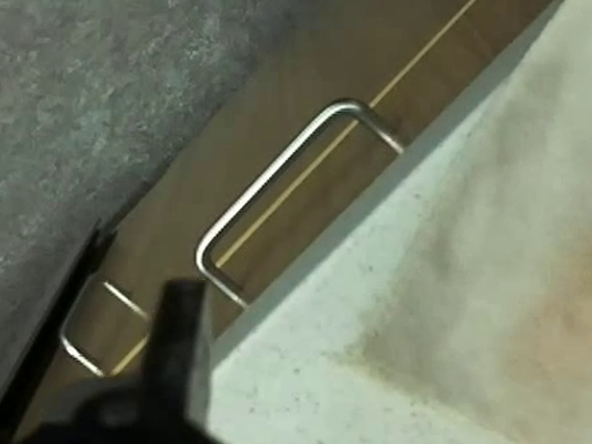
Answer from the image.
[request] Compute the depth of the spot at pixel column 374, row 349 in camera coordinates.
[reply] About 0.343 m
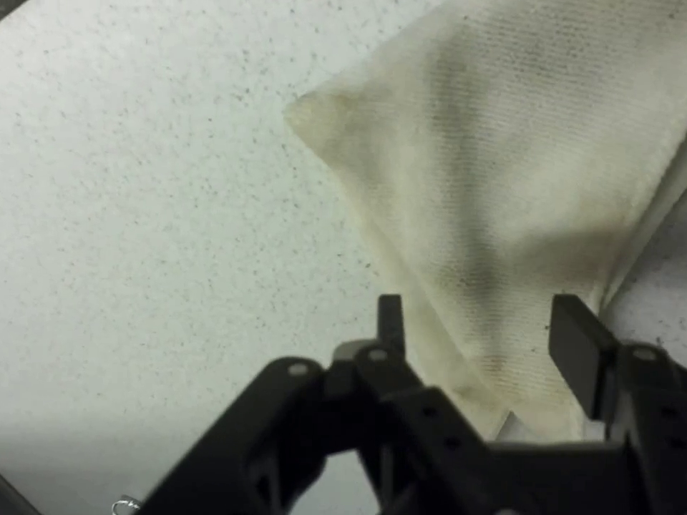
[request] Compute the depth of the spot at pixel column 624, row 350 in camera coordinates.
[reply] About 0.123 m
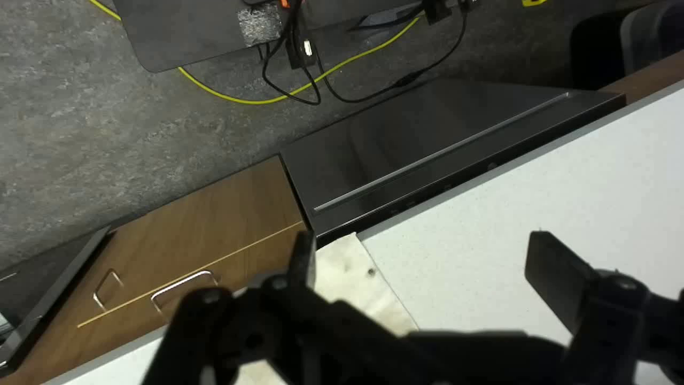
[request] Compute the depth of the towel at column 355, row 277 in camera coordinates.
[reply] About 0.589 m
